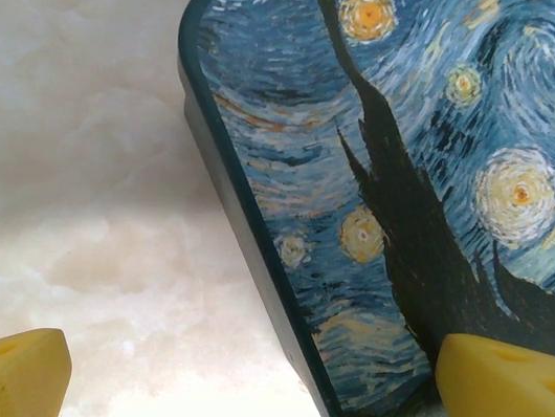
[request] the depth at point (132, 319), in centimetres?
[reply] 15.0 cm
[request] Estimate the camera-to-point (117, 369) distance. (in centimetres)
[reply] 15.0 cm
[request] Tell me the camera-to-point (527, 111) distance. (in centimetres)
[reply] 9.8 cm
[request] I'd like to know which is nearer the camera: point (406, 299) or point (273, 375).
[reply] point (406, 299)
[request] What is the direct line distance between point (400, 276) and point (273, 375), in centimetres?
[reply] 9.3 cm
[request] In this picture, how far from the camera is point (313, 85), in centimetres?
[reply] 8.6 cm
